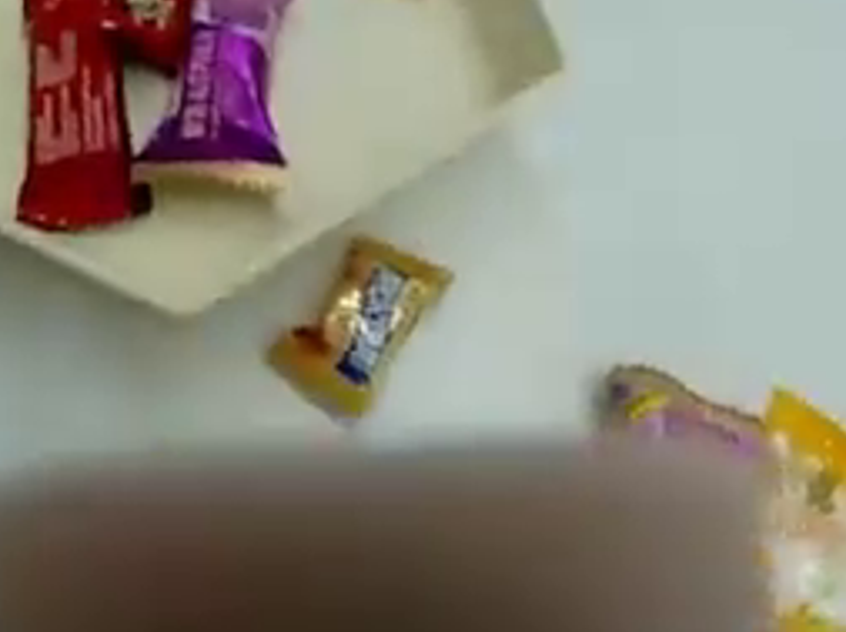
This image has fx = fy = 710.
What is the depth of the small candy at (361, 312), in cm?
17.4
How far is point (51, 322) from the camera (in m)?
0.163
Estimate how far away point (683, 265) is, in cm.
18.5
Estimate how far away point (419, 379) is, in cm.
16.3
